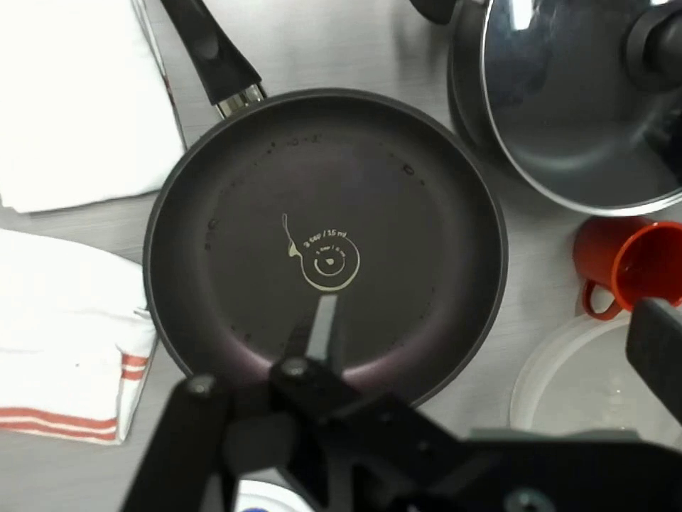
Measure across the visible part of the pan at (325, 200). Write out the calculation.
Real size: about 27.1 cm
Edges: (160, 190), (501, 216)
Apparent size = sqrt((501 - 160)^2 + (216 - 190)^2) = 342 px
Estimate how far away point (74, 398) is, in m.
0.494
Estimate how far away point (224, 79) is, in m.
0.386
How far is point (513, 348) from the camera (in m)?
0.558
